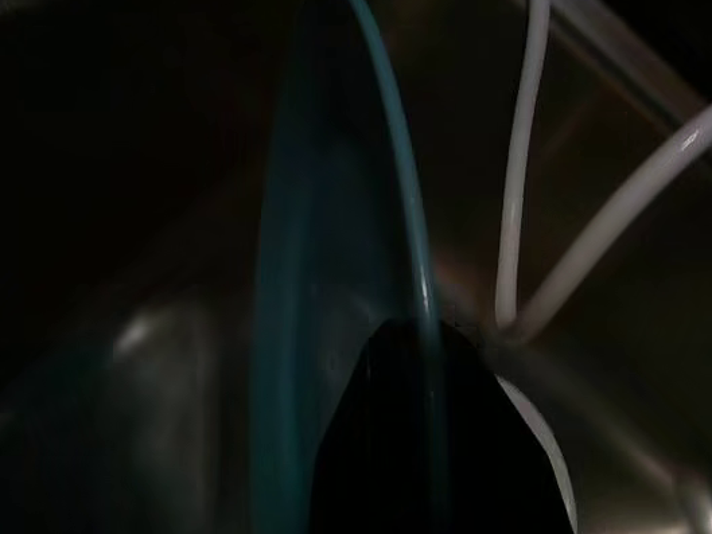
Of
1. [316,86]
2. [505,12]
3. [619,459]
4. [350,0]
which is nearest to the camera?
[350,0]

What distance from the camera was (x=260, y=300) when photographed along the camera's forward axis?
221 millimetres

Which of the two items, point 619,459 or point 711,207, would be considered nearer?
point 711,207

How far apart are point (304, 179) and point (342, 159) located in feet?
0.10

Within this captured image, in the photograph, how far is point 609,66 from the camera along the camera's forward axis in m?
0.29

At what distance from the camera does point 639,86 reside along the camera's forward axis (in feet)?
0.97

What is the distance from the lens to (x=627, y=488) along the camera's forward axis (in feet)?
1.33

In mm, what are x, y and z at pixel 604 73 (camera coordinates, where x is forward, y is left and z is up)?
(295, -138, 107)

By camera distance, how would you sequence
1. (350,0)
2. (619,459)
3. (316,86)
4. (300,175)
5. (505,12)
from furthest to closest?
(619,459), (505,12), (300,175), (316,86), (350,0)

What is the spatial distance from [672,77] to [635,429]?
26.1 centimetres

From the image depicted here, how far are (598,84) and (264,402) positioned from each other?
24.5cm

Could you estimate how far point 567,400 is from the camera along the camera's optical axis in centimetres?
41.5

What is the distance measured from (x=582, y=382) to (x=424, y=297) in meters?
0.38

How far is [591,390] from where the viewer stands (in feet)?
1.36

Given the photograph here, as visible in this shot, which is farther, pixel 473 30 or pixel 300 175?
pixel 473 30

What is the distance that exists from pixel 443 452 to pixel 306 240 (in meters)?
0.14

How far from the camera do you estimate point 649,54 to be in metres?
0.29

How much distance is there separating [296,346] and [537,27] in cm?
20.9

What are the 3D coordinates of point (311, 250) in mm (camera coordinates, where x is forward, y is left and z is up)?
(199, 16, 6)

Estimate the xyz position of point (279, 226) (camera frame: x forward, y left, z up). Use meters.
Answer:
(0.210, 0.030, 0.016)

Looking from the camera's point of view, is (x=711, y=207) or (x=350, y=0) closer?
(x=350, y=0)

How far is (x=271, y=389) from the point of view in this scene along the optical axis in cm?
21.8

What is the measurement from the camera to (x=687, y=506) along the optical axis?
40.2cm
